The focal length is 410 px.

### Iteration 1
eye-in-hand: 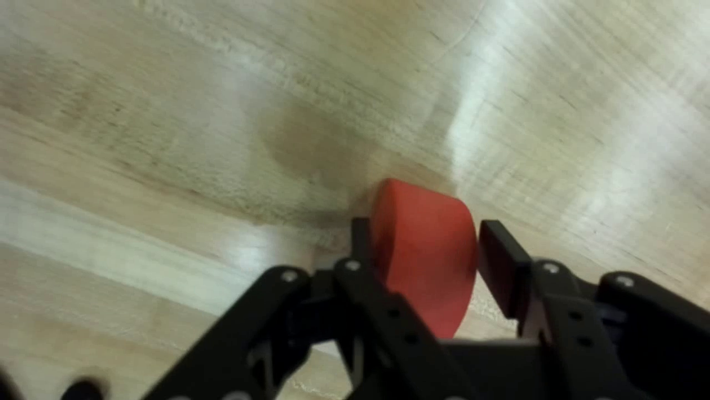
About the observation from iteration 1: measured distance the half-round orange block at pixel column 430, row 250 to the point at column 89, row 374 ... 7 in.
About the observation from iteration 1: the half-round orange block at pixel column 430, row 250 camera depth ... 6 in.

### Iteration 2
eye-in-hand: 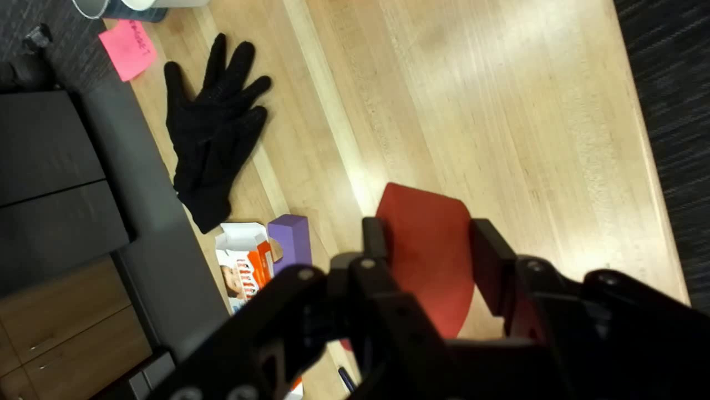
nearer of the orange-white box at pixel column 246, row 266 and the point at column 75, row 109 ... The orange-white box at pixel column 246, row 266.
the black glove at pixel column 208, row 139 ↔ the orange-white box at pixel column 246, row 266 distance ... 7 in.
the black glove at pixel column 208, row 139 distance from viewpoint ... 20 in.
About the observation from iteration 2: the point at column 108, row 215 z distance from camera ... 95 in.
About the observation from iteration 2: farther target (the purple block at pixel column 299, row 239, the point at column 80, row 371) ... The point at column 80, row 371.

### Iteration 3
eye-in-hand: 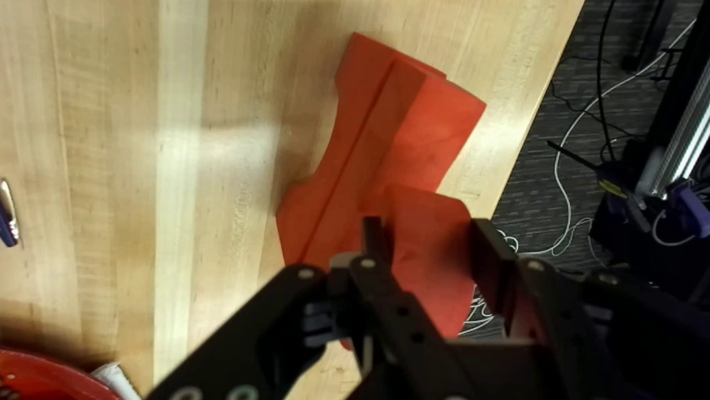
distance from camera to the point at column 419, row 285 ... 6 in.
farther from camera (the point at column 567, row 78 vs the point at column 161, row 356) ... The point at column 567, row 78.
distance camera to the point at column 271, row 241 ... 13 in.
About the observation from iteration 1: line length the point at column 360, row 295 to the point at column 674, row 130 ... 7 in.
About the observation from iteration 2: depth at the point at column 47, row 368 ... 84 in.
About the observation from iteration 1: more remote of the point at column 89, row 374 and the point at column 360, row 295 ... The point at column 89, row 374.
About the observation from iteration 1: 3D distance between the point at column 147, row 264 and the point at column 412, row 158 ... 5 in.
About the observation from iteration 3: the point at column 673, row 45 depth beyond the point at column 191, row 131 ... 51 in.
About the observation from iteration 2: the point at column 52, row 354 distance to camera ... 86 in.
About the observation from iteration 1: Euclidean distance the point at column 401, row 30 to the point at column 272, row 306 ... 4 in.
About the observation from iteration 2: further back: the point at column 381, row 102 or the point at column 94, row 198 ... The point at column 94, row 198.
